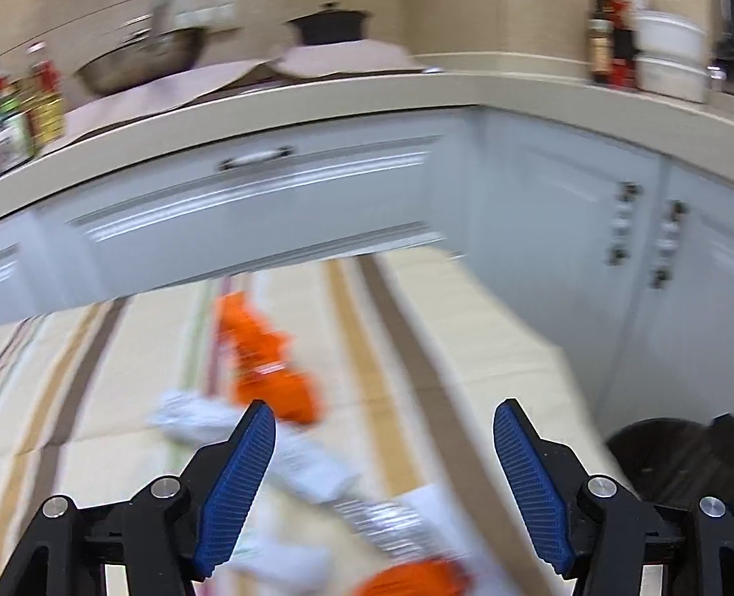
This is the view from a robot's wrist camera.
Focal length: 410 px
Camera distance of the point at x=562, y=505?
(A) 1.3 inches (B) 2.6 inches
(B)
Depth to the point at x=396, y=13, please.
(A) 27.3 inches (B) 40.6 inches (C) 18.4 inches
(B)
How far is the point at x=132, y=364 from me, looking through this camera?
(A) 12.1 inches (B) 25.2 inches (C) 108.8 inches (D) 52.4 inches
(A)
